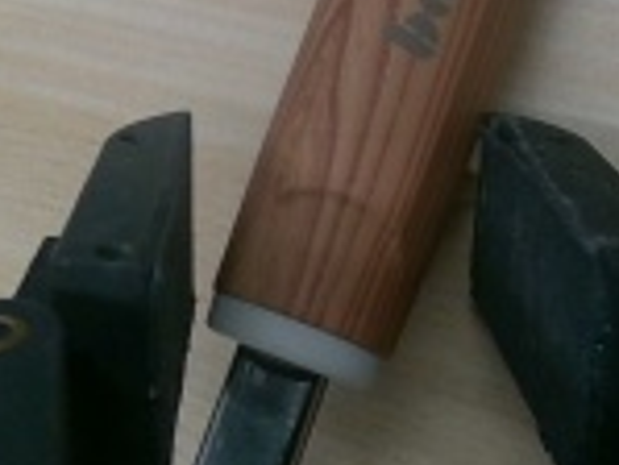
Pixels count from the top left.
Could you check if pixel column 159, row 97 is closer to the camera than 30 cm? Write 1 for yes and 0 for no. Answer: 1
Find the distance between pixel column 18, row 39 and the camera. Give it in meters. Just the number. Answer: 0.145
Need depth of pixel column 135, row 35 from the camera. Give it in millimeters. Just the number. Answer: 137
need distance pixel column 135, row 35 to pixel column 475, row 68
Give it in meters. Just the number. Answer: 0.065
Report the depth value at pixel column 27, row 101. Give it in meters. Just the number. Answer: 0.142
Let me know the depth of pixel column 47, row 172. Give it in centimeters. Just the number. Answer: 13.8
